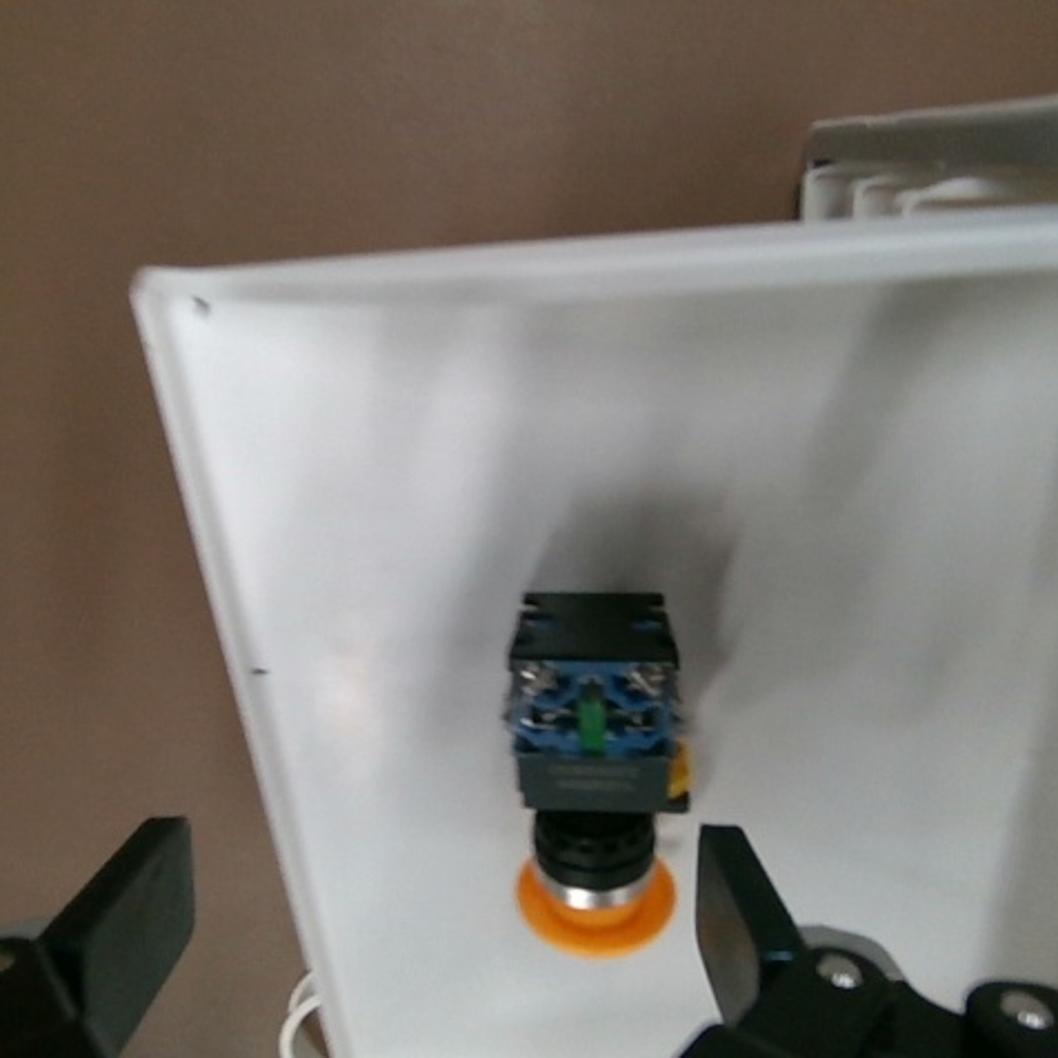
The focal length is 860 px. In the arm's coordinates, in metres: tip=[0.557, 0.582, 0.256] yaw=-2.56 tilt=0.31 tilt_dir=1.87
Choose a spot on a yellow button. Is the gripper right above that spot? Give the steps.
Yellow button: pixel (599, 745)
Where the gripper would land: (485, 659)
Gap right in the image ≈ 0.029 m
Gap up in the image ≈ 0.002 m
Image right, in the arm's axes = (cos(yaw), sin(yaw)) = (cos(-2.56), sin(-2.56)) = (-0.836, -0.549)
Image up, in the arm's axes = (-sin(yaw), cos(yaw)) = (0.549, -0.836)
Move = gap right × image right + gap up × image up = 0.029 × (-0.836, -0.549) + 0.002 × (0.549, -0.836) = (-0.023, -0.018) m
Target = tip + move = (0.557, 0.582) + (-0.023, -0.018) = (0.534, 0.564) m
Distance to move = √((-0.023)² + (-0.018)²) = 0.029 m
Lined up (within 0.02 m)? 0.029 ≥ 0.02, so no
